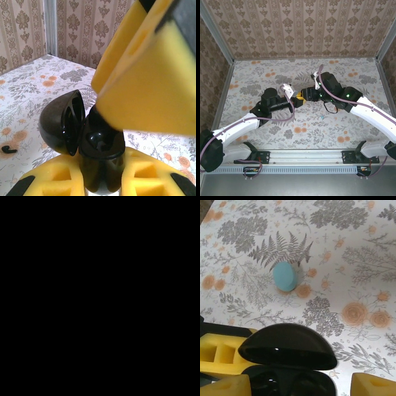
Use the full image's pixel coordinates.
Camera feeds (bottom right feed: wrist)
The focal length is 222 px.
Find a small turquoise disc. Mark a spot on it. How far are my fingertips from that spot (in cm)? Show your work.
Where the fingertips would meet: pixel (300, 383), depth ≈ 9.3 cm
Small turquoise disc: pixel (285, 275), depth ≈ 42.0 cm
Forward = object depth - fingertip depth = 42.0 - 9.3 = 32.7 cm
Right of the fingertips ≈ -2.4 cm
Down from the fingertips ≈ -8.2 cm
Distance = √(forward² + right² + down²) = √(32.7² + (-2.4)² + (-8.2)²) = 33.8 cm
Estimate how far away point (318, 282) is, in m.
0.42
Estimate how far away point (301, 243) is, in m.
0.46
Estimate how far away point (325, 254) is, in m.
0.43
